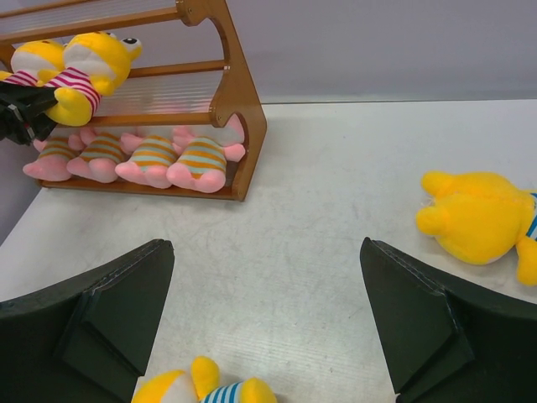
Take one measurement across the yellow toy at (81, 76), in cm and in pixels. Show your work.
Physical span ≈ 16.7 cm
Opposite edges: (48, 115), (116, 38)
Span in the image = √((116 - 48)² + (115 - 38)²) = 103 px
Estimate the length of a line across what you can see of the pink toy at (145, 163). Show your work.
Physical span ≈ 9.1 cm
Opposite edges: (141, 184), (152, 135)
Span in the image = √((152 - 141)² + (184 - 135)²) = 50 px
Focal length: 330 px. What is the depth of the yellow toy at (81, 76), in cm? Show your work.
Distance from the camera = focal length · physical span / span in the image = 330 · 16.7 / 103 = 53.5 cm
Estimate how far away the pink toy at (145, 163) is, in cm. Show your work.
Distance from the camera = focal length · physical span / span in the image = 330 · 9.1 / 50 = 60.1 cm
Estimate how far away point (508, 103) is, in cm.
54.9
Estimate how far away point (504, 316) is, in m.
0.063
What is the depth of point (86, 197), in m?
0.690
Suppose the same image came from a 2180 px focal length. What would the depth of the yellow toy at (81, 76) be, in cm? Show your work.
Distance from the camera = focal length · physical span / span in the image = 2180 · 16.7 / 103 = 353.5 cm
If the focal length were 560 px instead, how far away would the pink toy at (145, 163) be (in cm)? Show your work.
Distance from the camera = focal length · physical span / span in the image = 560 · 9.1 / 50 = 101.9 cm
